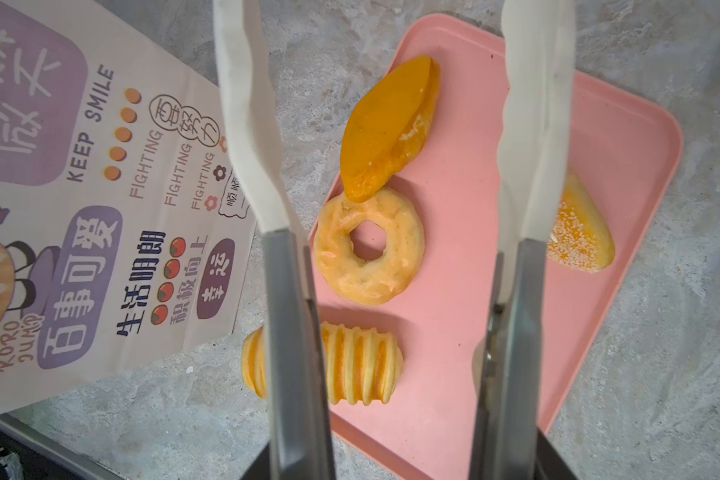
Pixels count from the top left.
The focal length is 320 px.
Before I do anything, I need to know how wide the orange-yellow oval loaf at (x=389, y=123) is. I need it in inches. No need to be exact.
3 inches
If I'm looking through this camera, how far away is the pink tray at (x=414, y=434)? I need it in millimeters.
301 millimeters
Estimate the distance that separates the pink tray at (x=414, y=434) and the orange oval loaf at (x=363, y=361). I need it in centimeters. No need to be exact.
9 centimeters
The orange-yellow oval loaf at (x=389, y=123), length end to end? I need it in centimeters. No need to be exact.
12 centimeters
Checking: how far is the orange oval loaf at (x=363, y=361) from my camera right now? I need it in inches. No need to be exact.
11 inches
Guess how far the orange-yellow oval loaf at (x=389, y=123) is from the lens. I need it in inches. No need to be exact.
10 inches
